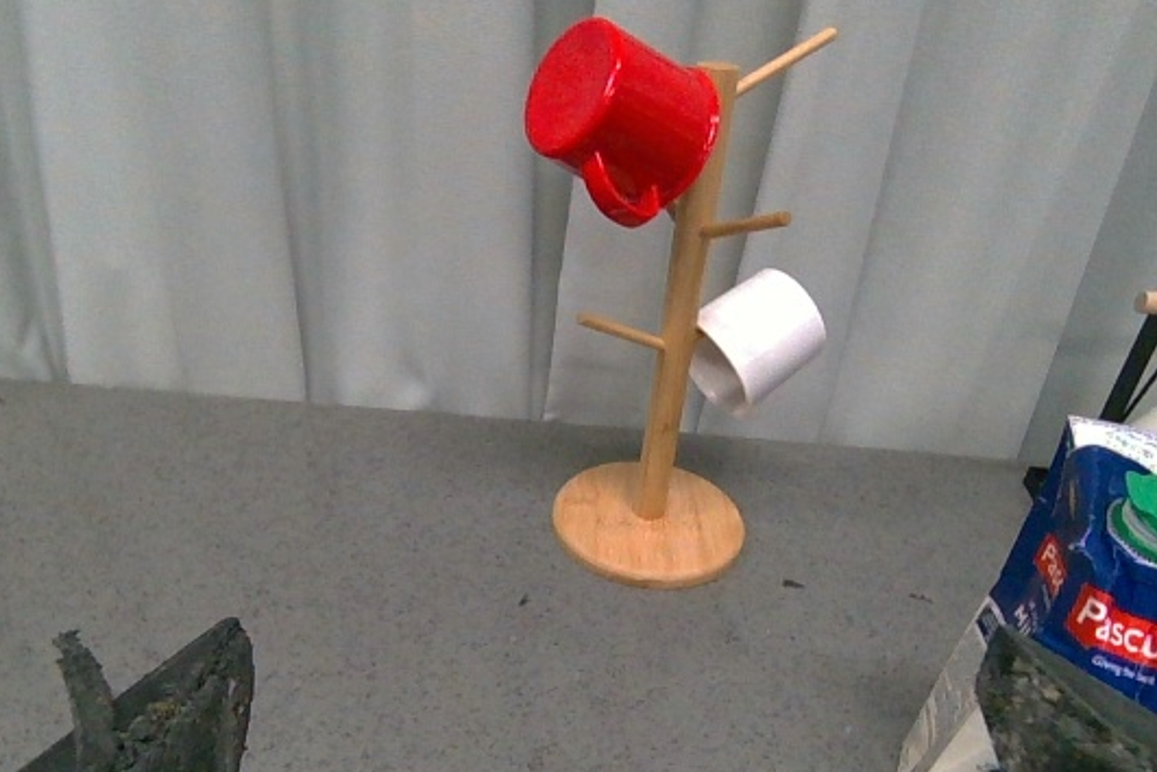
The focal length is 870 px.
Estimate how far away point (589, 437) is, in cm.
69.7
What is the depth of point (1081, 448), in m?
0.312
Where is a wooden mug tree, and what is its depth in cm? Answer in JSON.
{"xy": [643, 522], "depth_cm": 58.6}
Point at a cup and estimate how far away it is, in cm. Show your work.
Location: (763, 328)
Edges: (697, 383), (806, 292)
Size in pixels = sqrt((806 - 697)^2 + (383 - 292)^2) = 142 px
Physical size ≈ 9.0 cm
Distance = focal length * physical size / size in pixels = 870 * 9.0 / 142 = 55.1 cm
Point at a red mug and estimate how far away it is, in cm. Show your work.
Location: (624, 114)
Edges: (534, 79), (699, 167)
Size in pixels = sqrt((699 - 534)^2 + (167 - 79)^2) = 187 px
Physical size ≈ 9.2 cm
Distance = focal length * physical size / size in pixels = 870 * 9.2 / 187 = 42.8 cm
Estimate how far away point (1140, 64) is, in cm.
55.7
